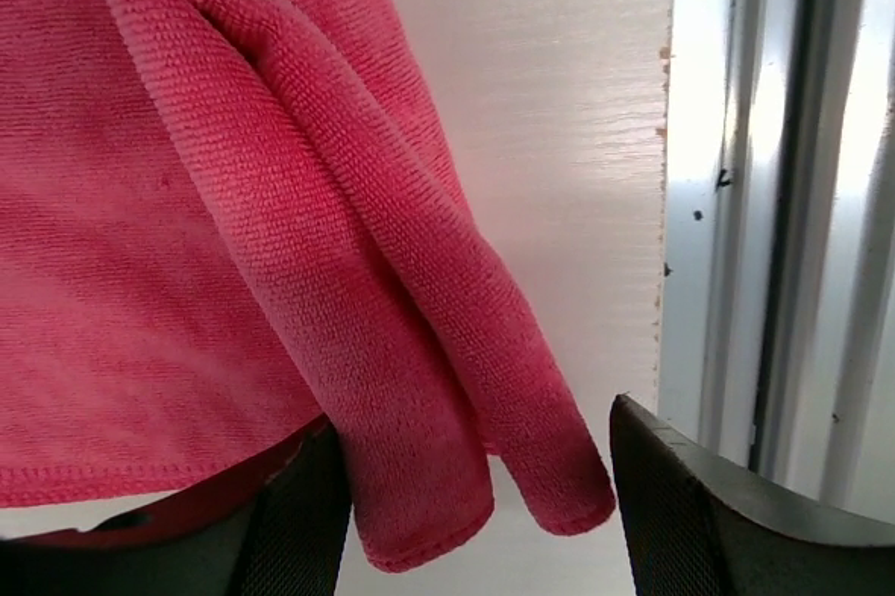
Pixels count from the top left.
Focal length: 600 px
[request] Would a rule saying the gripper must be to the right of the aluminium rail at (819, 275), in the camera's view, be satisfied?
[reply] No
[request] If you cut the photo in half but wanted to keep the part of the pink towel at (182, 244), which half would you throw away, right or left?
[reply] Right
